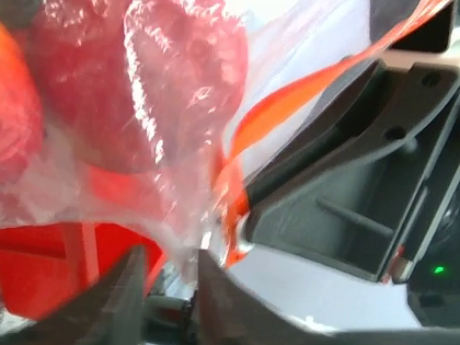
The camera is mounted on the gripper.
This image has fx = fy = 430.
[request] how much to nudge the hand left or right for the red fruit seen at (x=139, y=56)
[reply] left 0.7 centimeters
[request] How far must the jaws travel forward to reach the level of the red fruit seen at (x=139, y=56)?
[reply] 1.5 centimeters
